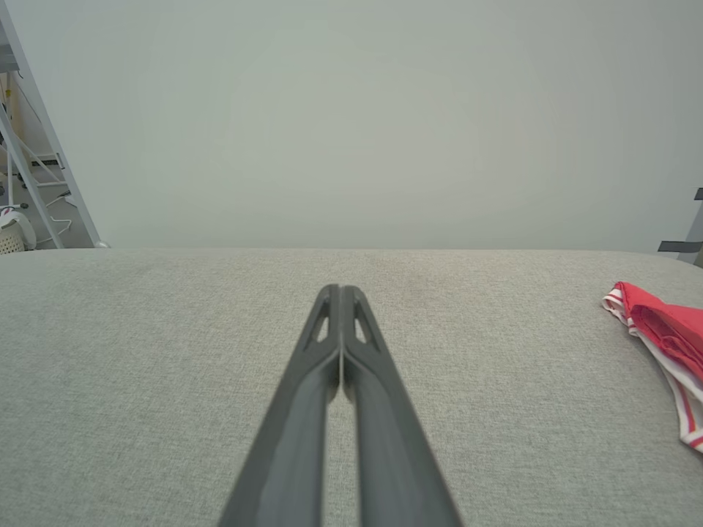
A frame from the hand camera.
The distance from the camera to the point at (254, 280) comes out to 38 centimetres.
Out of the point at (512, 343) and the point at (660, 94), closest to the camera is the point at (512, 343).
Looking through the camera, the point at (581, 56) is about 47 centimetres away.
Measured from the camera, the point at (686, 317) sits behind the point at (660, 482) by 7 centimetres.
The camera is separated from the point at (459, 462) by 21 centimetres.
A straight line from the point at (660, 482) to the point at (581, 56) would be 48 centimetres long.
